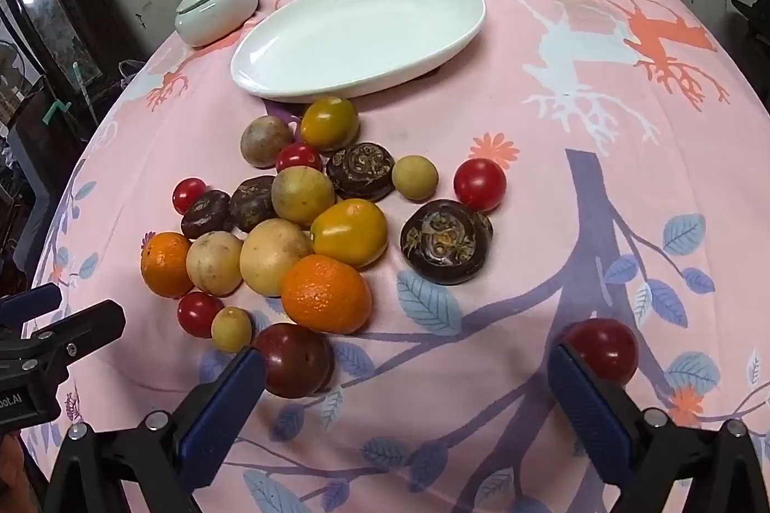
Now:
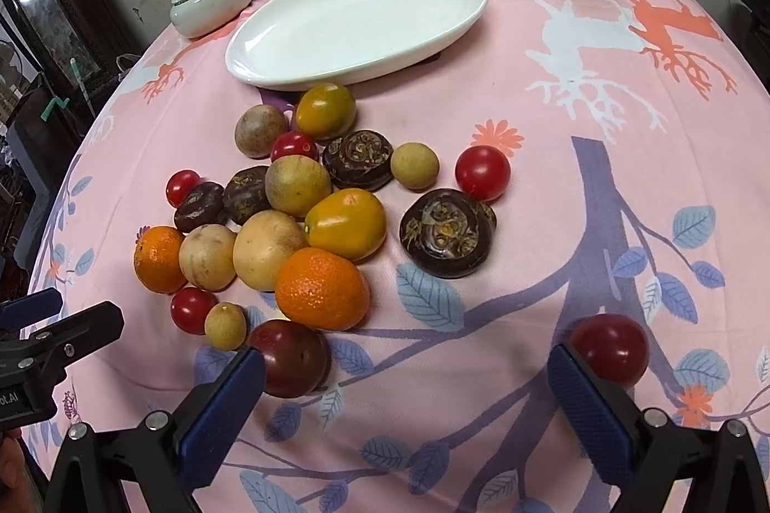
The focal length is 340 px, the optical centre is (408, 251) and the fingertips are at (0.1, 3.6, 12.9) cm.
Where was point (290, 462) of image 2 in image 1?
[294, 460]
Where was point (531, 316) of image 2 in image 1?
[526, 321]
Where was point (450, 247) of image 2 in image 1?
[448, 254]
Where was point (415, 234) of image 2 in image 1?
[416, 242]
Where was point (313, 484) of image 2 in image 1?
[316, 481]
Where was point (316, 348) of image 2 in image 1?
[319, 351]
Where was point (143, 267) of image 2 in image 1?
[150, 271]
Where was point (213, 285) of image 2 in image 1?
[220, 290]
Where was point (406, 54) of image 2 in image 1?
[407, 69]
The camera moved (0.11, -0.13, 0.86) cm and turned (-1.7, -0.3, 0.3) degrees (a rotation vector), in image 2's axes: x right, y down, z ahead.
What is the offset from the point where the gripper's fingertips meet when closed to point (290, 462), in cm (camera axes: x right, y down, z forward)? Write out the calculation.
Match in image 1: (294, 460)
Lens distortion: large, but it mostly cancels out here
Corrected for the turn = (294, 460) rotated by (1.7, 0.3, -0.3) degrees = (299, 447)
Shift in y = 447 - 462 = -15 px
Pixels from centre = 447 - 251 = 196 px
Depth = (focal length * move down - pixels from centre * move ahead) / shift = (340 * (-0.13) - 196 * 0.86) / (-15) = (-44.2 - 168.56) / (-15) = -212.76 / (-15) = 14.2 cm
Right of the camera ~ -6.0 cm
Down from the camera ~ 10.8 cm
Offset = (right, down, depth) - fingertips = (-6.0, 10.8, 14.2) - (0.1, 3.6, 12.9) = (-6.1, 7.2, 1.3) cm
Between the fingers? no
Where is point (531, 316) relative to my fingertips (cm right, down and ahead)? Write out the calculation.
Match in image 1: (526, 321)
Lens distortion: small
Corrected for the turn = (526, 321) rotated by (1.7, 0.3, -0.3) degrees = (528, 310)
Shift in y = 310 - 316 = -6 px, too small to triangulate
Estimated depth ~ 15.9 cm
Right of the camera ~ 6.1 cm
Down from the camera ~ 3.3 cm
Offset = (right, down, depth) - fingertips = (6.1, 3.3, 15.9) - (0.1, 3.6, 12.9) = (6.0, -0.3, 3.0) cm
Between the fingers? no
